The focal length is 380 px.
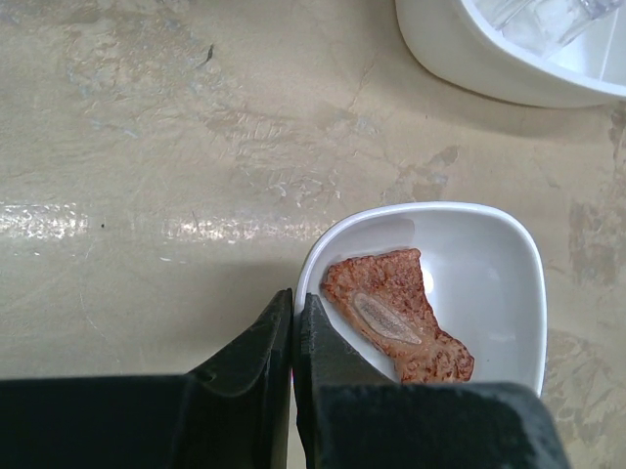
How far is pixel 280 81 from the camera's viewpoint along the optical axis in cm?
25.5

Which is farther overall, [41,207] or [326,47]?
[326,47]

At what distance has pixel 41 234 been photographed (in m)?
0.194

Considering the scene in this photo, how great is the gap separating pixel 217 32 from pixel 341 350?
9.04 inches

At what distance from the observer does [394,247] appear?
0.161 m

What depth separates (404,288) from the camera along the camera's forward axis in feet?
0.532

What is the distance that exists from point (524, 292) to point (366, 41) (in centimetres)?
22.2

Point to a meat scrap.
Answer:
(391, 318)

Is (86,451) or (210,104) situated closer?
(86,451)

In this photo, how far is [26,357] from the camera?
0.186 metres

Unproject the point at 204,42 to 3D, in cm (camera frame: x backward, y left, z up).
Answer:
(-23.7, 7.2, 12.2)

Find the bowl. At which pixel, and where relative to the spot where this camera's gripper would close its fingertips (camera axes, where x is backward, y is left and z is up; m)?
(494, 283), offset (-0.012, -0.082, 0.005)

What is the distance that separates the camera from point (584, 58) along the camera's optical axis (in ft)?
1.251

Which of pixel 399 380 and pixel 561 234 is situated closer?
pixel 399 380

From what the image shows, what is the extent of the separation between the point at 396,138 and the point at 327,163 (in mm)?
65

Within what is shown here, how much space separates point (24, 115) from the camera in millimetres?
195

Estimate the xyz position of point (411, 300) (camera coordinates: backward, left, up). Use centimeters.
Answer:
(-16.3, -3.9, -2.7)

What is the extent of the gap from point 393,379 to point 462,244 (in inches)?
2.57

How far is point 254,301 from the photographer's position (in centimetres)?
23.5
